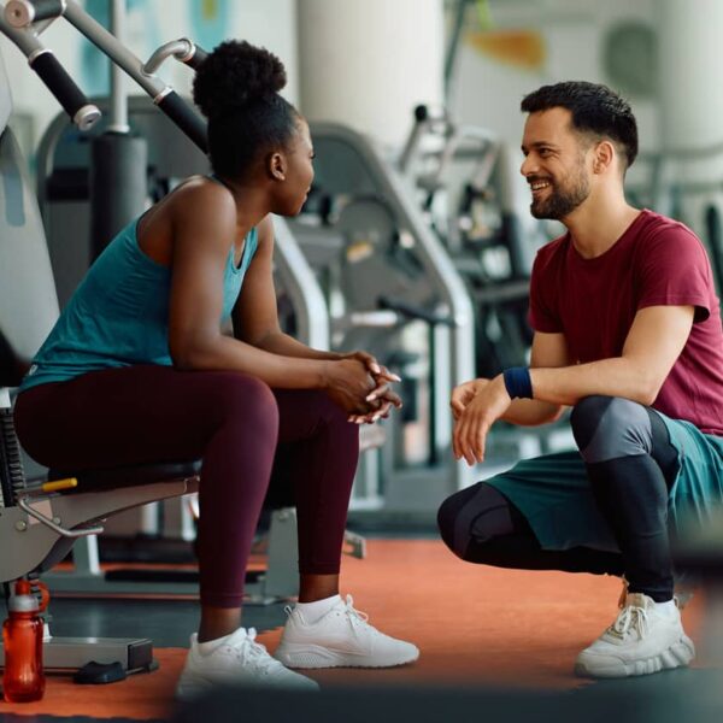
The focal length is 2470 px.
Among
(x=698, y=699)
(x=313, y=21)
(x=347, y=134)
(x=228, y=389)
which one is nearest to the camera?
(x=698, y=699)

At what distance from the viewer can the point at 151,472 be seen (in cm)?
367

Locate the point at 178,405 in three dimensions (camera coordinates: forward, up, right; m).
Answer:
(3.51, -0.06, -0.26)

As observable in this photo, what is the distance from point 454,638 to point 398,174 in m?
3.91

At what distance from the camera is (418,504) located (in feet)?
25.9

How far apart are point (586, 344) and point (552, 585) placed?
5.85 ft

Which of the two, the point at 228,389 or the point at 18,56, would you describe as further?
the point at 18,56

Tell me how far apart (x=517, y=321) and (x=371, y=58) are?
5.37ft

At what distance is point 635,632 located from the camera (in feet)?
12.1

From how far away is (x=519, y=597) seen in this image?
5.45 meters

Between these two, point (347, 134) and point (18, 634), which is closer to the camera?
point (18, 634)

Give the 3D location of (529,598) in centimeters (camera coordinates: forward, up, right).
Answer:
(542, -52, 37)

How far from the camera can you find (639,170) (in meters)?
19.6

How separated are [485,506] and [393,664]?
1.00 feet

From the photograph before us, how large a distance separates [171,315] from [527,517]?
0.71 metres

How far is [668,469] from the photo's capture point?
3.68m

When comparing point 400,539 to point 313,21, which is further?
point 313,21

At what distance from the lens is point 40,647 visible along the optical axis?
3680 millimetres

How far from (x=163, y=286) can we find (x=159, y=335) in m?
0.11

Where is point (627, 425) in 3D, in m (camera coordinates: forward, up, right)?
(3.59, -0.09, 0.39)

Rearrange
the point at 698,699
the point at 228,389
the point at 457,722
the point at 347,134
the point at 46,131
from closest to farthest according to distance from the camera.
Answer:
1. the point at 457,722
2. the point at 698,699
3. the point at 228,389
4. the point at 46,131
5. the point at 347,134

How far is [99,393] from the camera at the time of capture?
3587 millimetres

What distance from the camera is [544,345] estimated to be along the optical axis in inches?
166
